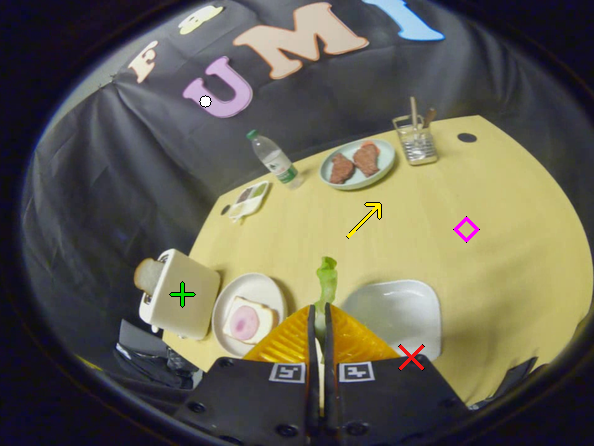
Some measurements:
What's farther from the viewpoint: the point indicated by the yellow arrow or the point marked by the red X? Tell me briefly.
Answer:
The point indicated by the yellow arrow, by depth.
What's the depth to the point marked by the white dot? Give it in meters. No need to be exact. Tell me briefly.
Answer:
0.66 m from the camera.
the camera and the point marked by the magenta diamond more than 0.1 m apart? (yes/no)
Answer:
Yes
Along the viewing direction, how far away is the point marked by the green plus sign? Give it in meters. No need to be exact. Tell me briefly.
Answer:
0.40 m or so.
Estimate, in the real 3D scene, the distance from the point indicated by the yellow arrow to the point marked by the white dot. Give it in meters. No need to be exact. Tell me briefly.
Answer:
~0.85 m
